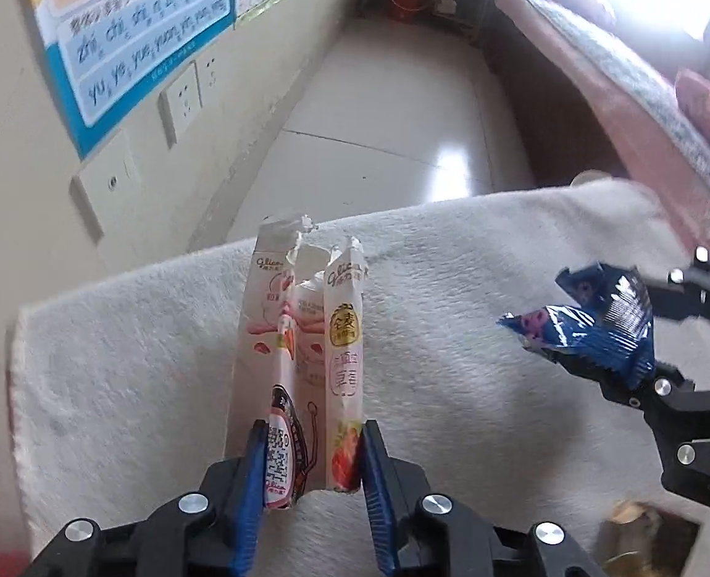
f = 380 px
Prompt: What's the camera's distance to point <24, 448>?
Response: 10.4 cm

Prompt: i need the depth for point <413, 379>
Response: 16.0 cm

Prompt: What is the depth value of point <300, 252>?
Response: 14.0 cm

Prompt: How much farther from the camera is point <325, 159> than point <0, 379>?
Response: 71.7 cm

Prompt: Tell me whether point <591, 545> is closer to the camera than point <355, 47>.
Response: yes

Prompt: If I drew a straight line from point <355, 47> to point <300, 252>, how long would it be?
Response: 159.7 cm

